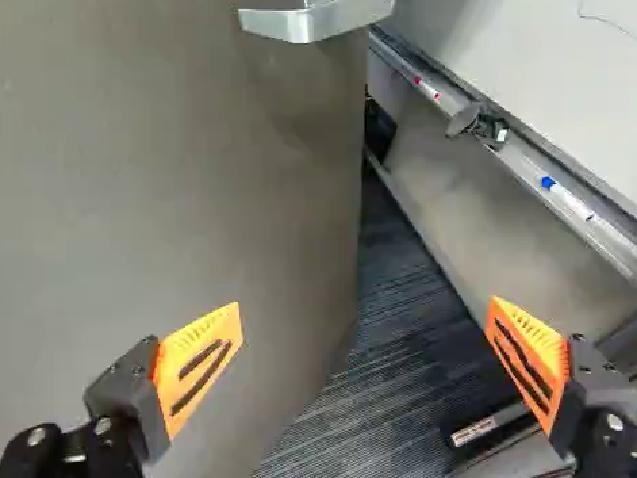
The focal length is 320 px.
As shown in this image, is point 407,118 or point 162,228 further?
point 407,118

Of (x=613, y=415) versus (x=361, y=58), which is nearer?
(x=613, y=415)

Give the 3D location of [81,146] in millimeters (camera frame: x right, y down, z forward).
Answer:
(-145, -57, 218)

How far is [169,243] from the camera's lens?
309 millimetres

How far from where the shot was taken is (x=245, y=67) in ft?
0.898

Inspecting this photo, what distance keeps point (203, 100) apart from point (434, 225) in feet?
3.935

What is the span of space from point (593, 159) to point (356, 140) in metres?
0.443

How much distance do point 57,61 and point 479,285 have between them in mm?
1191

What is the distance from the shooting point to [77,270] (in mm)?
256

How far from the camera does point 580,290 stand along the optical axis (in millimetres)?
721

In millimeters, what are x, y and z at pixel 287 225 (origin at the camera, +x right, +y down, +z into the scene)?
(-40, -19, 443)

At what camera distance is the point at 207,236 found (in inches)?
13.41

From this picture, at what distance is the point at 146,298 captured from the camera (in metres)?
0.319

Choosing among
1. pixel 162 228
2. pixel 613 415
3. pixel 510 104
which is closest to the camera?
pixel 613 415

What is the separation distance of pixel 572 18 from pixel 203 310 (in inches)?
29.01

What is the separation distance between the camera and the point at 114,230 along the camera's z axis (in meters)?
0.263

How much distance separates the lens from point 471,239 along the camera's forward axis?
1.111 m

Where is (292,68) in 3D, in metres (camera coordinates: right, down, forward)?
(-0.024, -0.165, 0.313)

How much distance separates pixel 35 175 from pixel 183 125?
95 mm

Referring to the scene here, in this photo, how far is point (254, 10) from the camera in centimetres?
24.3

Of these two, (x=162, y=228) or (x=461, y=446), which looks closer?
(x=162, y=228)

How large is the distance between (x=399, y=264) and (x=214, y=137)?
1.118m

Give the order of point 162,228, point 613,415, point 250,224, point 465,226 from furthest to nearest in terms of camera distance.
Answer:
point 465,226
point 250,224
point 162,228
point 613,415
